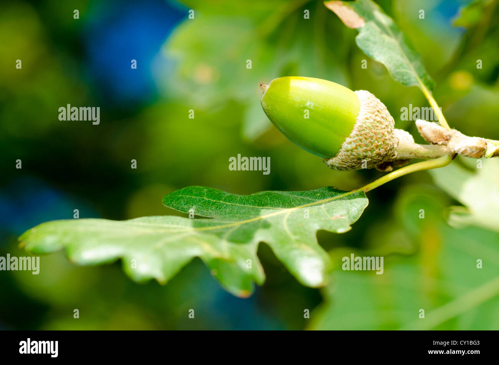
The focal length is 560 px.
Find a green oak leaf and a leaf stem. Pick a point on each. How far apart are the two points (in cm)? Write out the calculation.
Green oak leaf: pixel (211, 236), depth ≈ 9.6 cm
Leaf stem: pixel (408, 170), depth ≈ 10.7 cm
Difference across the image ≈ 3.9 cm
Depth difference = 10.7 - 9.6 = 1.1 cm
Distance = √(difference across the image² + depth difference²) = √(3.9² + 1.1²) = 4.1 cm
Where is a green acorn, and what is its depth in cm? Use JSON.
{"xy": [332, 121], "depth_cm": 10.7}
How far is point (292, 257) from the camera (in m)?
0.10
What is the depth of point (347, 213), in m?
0.10
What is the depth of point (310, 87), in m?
0.11
